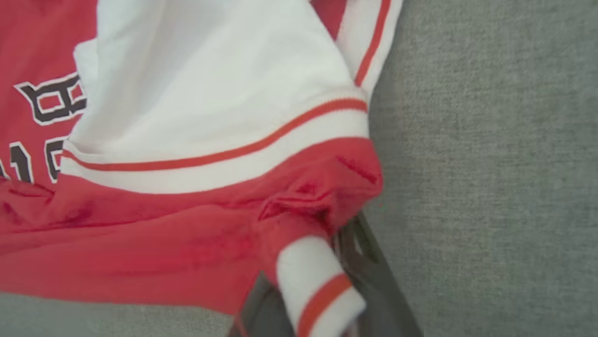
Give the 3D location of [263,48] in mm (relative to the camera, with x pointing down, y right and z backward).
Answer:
(-44, -13, -129)

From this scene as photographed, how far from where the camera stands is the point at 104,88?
0.155 m

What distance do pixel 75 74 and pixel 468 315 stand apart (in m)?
0.219

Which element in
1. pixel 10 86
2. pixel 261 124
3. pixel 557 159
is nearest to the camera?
pixel 557 159

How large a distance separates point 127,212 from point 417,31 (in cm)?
14.6

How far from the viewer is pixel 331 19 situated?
12.6 cm

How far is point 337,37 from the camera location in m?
0.125

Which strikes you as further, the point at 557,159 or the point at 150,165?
the point at 150,165

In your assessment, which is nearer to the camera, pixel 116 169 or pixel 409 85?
pixel 409 85

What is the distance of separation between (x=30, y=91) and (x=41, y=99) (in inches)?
0.48

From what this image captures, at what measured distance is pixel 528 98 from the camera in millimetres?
104

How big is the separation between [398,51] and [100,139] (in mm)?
138

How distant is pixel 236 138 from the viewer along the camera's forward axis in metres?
0.134

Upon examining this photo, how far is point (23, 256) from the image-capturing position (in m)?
0.195

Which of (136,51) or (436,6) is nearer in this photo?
(436,6)

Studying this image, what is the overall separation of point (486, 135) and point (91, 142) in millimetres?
169

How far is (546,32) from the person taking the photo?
0.336 ft

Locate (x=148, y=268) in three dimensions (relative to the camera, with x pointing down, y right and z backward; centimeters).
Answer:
(4.7, -7.0, -15.8)

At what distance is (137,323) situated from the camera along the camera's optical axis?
0.178 meters

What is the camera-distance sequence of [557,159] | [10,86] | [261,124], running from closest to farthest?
1. [557,159]
2. [261,124]
3. [10,86]

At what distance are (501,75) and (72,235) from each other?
204 millimetres

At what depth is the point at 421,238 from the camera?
0.116 metres

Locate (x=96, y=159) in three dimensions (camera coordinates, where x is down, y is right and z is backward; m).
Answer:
(-0.004, -0.096, -0.164)
